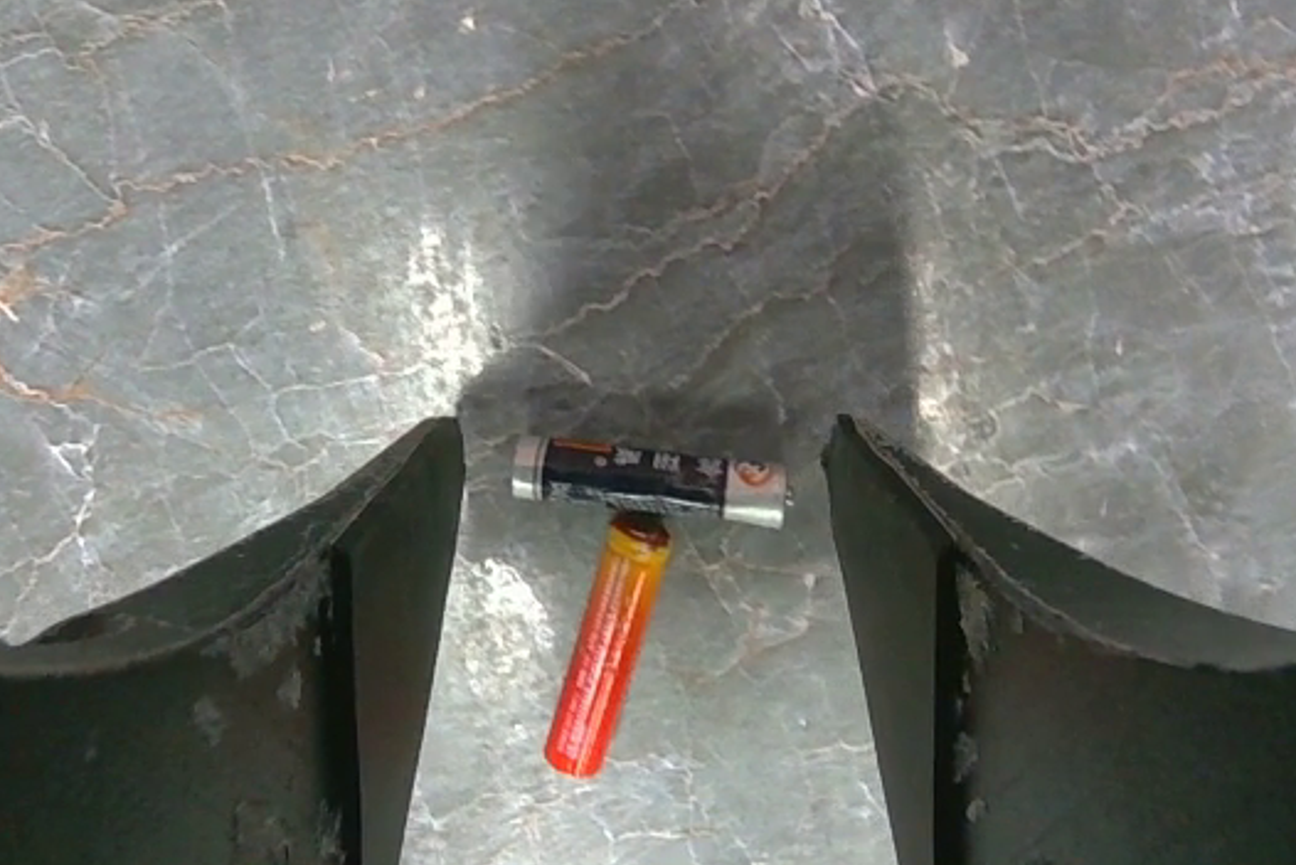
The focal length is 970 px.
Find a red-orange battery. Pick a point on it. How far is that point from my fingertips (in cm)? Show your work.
Where the fingertips would meet: pixel (641, 445), depth ≈ 14.9 cm
Red-orange battery: pixel (636, 558), depth ≈ 14.9 cm
Ahead = object depth - fingertip depth = 14.9 - 14.9 = 0.0 cm
Right of the fingertips ≈ -0.1 cm
Down from the fingertips ≈ 1.7 cm
Straight-line distance = sqrt(ahead^2 + right^2 + down^2) = sqrt(0.0^2 + (-0.1)^2 + 1.7^2) = 1.7 cm
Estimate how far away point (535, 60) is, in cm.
14.6
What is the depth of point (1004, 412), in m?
0.15
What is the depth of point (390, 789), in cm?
10.7
